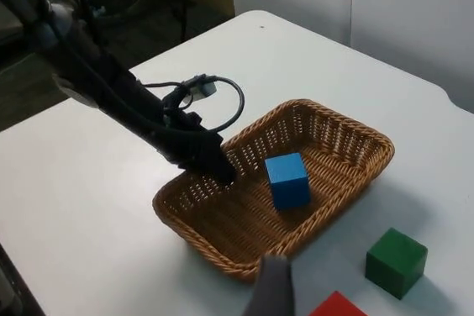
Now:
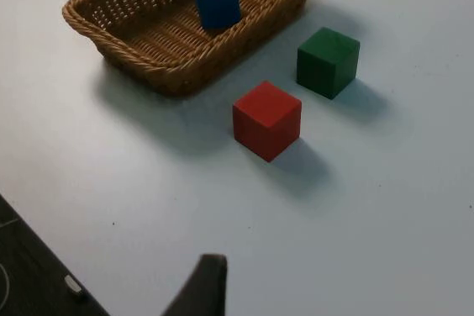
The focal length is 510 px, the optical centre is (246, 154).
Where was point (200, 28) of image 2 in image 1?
[273, 209]
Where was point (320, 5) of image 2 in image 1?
[384, 179]
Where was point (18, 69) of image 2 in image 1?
[111, 247]
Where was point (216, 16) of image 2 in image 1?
[288, 200]
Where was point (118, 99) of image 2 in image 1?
[198, 286]
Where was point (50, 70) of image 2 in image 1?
[138, 249]
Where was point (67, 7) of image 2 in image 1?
[157, 200]
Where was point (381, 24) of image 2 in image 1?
[447, 208]
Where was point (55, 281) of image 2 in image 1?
out of view
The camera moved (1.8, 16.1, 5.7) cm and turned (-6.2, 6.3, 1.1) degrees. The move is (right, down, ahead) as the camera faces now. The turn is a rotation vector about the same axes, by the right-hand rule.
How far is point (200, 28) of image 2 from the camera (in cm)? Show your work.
Match in image 1: (273, 209)
Lens distortion: small
Without the rotation = (273, 209) rotated by (6.2, -6.3, -1.1) degrees = (217, 154)
Disparity in y = 154 - 28 = 126 px
Pixels from centre = 154 - 154 = 0 px
Depth = (focal length * move down - pixels from centre * move ahead) / disparity = (510 * 16.1 - 0 * 5.7) / 126 = (8211 - 0) / 126 = 8211 / 126 = 65.2 cm
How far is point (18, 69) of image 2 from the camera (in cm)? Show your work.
Match in image 1: (111, 247)
Lens distortion: small
Without the rotation = (111, 247) rotated by (6.2, -6.3, -1.1) degrees = (53, 196)
Disparity in y = 196 - 69 = 127 px
Pixels from centre = 196 - 154 = 42 px
Depth = (focal length * move down - pixels from centre * move ahead) / disparity = (510 * 16.1 - 42 * 5.7) / 127 = (8211 - 239.4) / 127 = 7971.6 / 127 = 62.8 cm
